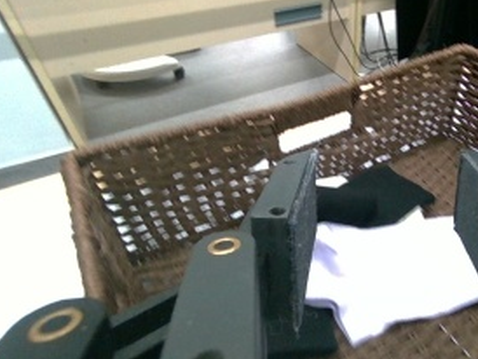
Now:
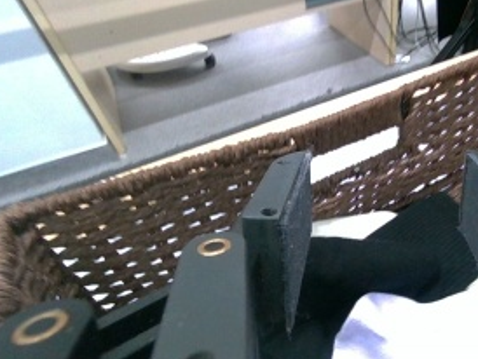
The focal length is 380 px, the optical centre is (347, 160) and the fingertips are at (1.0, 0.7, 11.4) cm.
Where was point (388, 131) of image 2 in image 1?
[341, 115]
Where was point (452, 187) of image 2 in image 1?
[393, 164]
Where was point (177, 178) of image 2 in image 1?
[188, 137]
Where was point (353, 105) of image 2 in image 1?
[316, 93]
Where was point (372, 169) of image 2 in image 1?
[330, 144]
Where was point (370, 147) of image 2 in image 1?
[329, 126]
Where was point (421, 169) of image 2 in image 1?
[368, 148]
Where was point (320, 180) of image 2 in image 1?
[292, 150]
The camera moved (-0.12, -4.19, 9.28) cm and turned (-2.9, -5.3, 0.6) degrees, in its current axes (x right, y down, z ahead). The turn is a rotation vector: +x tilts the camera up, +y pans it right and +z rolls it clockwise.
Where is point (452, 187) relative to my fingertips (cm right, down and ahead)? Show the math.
In image 1: (393, 164)
Lens distortion: small
Corrected for the turn = (393, 164) rotated by (2.9, 5.3, -0.6) degrees = (429, 144)
Disparity in y = 144 - 187 = -43 px
Pixels from centre = 144 - 160 = -16 px
Depth = (focal length * move down - pixels from centre * move ahead) / disparity = (380 * (-4.19) - (-16) * 9.28) / (-43) = (-1592.2 - (-148.48)) / (-43) = -1443.72 / (-43) = 33.6 cm
Right of the camera = (x - centre x) * depth / focal length = (452 - 347) * 33.6 / 380 = 9.3 cm
Down from the camera = (y - centre y) * depth / focal length = (187 - 160) * 33.6 / 380 = 2.4 cm
From the fingertips = (right, down, depth) - fingertips = (9.3, 2.4, 33.6) - (1.0, 0.7, 11.4) = (8.3, 1.7, 22.2) cm
Between the fingers? no
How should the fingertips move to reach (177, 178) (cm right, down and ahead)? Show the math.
In image 1: (188, 137)
Lens distortion: small
Corrected for the turn = (188, 137) rotated by (2.9, 5.3, -0.6) degrees = (227, 120)
Disparity in y = 120 - 178 = -58 px
Pixels from centre = 120 - 160 = -40 px
Depth = (focal length * move down - pixels from centre * move ahead) / disparity = (380 * (-4.19) - (-40) * 9.28) / (-58) = (-1592.2 - (-371.2)) / (-58) = -1221 / (-58) = 21.1 cm
Right of the camera = (x - centre x) * depth / focal length = (177 - 347) * 21.1 / 380 = -9.4 cm
Down from the camera = (y - centre y) * depth / focal length = (178 - 160) * 21.1 / 380 = 1.0 cm
From the fingertips = (right, down, depth) - fingertips = (-9.4, 1.0, 21.1) - (1.0, 0.7, 11.4) = (-10.4, 0.3, 9.7) cm
Between the fingers? no
